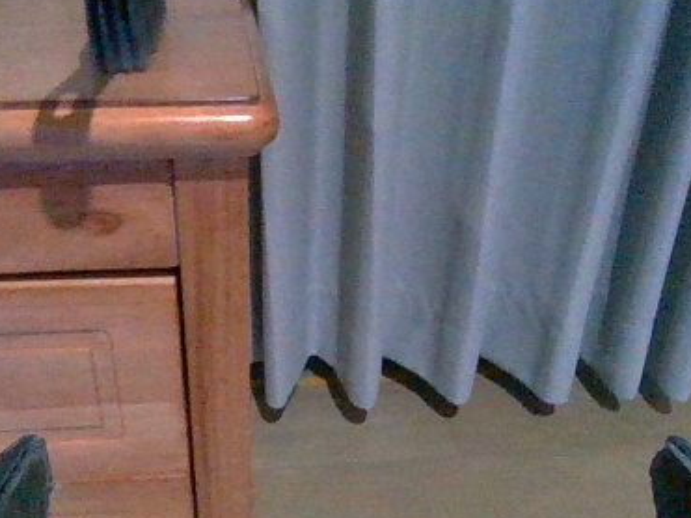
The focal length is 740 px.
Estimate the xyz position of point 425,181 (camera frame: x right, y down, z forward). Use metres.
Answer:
(0.087, -0.085, 0.836)

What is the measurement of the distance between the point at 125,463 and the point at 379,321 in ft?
1.478

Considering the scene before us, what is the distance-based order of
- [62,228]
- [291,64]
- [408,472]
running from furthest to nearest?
[408,472] → [291,64] → [62,228]

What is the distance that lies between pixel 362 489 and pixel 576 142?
0.452 meters

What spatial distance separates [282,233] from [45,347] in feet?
1.319

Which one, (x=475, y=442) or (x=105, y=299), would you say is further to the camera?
(x=475, y=442)

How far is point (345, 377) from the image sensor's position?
914 millimetres

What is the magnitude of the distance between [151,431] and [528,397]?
69.7cm

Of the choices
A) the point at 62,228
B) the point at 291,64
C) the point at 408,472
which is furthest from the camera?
the point at 408,472

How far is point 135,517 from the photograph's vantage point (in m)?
0.469

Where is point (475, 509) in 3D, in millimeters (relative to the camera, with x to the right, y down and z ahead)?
(147, 285, 840)

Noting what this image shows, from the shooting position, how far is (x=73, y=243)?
15.76 inches

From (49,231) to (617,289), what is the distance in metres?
0.722

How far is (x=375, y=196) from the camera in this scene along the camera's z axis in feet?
2.561

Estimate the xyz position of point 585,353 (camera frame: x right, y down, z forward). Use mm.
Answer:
(317, 126, 1005)

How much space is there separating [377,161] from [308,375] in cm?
39.6

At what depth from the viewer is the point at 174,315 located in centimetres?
42.0

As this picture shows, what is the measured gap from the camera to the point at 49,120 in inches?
14.04

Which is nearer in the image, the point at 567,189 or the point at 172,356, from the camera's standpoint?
the point at 172,356

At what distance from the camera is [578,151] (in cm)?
81.8

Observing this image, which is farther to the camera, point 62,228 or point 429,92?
point 429,92

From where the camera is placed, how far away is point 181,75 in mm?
413

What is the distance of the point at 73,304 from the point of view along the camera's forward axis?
411 millimetres
